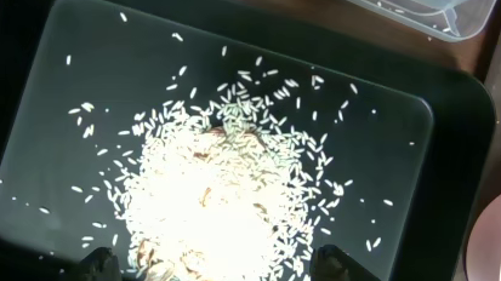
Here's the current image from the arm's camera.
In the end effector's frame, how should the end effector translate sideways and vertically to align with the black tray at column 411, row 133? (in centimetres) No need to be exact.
12 cm to the right and 4 cm down
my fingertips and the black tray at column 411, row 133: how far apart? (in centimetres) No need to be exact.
roughly 19 cm
